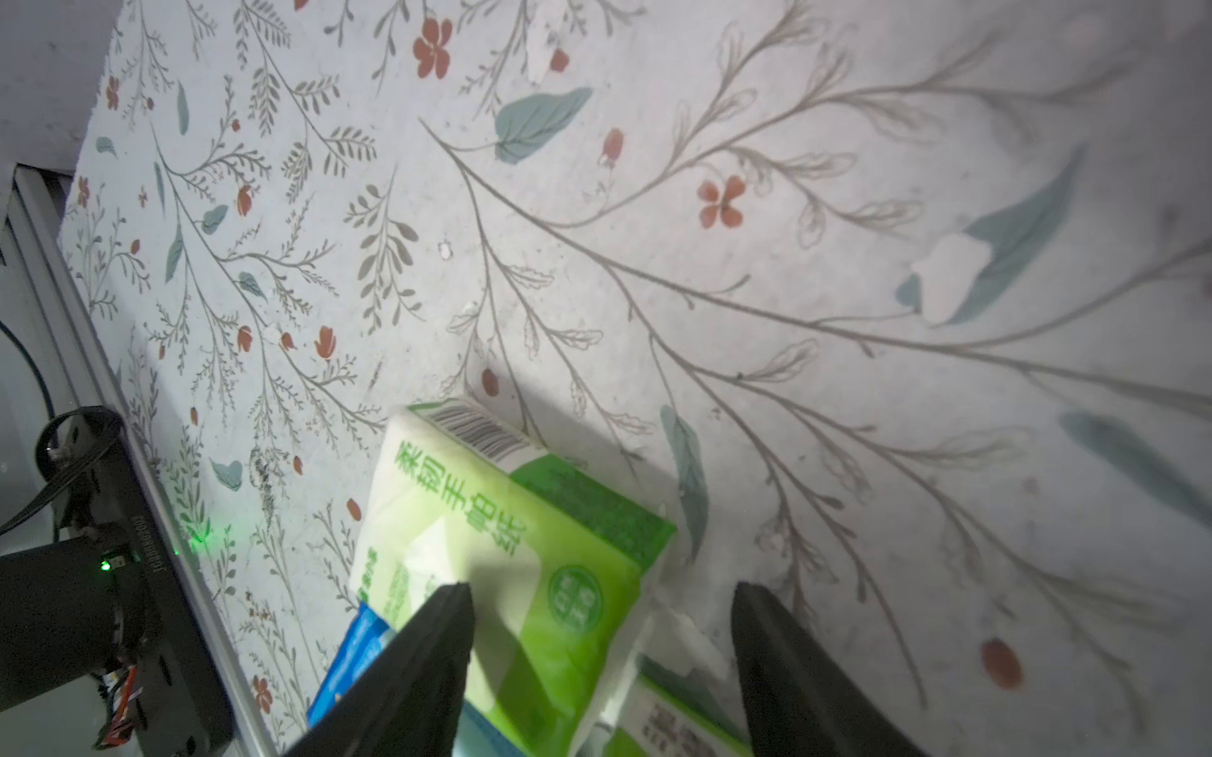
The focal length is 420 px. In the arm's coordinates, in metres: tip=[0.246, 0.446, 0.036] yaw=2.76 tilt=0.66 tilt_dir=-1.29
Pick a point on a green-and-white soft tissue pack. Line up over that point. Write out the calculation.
Green-and-white soft tissue pack: pixel (512, 557)
Where the gripper would land: (602, 612)
Gap right in the image ≈ -0.016 m
Gap up in the image ≈ 0.013 m
Image right, in the arm's axes = (cos(yaw), sin(yaw)) = (cos(2.76), sin(2.76)) = (-0.928, 0.372)
Image up, in the arm's axes = (-sin(yaw), cos(yaw)) = (-0.372, -0.928)
Move = gap right × image right + gap up × image up = -0.016 × (-0.928, 0.372) + 0.013 × (-0.372, -0.928) = (0.010, -0.018) m
Goal = tip + move = (0.246, 0.446) + (0.010, -0.018) = (0.256, 0.428) m
Length of the move = √(0.010² + (-0.018)²) = 0.021 m
Lined up before the move (within 0.02 m)? 0.021 ≥ 0.02, so no
